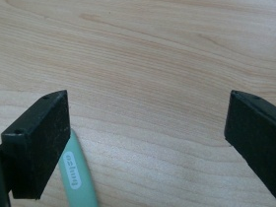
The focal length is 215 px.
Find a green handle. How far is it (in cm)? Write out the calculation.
Pixel: (76, 167)
Opposite edges: (61, 174), (88, 167)
Size in pixels = √((88 - 61)² + (174 - 167)²) = 28 px
Physical size ≈ 1.7 cm
Distance from the camera = focal length · physical size / size in pixels = 215 · 1.7 / 28 = 13.1 cm
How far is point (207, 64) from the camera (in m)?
0.183
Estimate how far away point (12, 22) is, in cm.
21.8
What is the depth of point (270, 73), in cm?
17.7
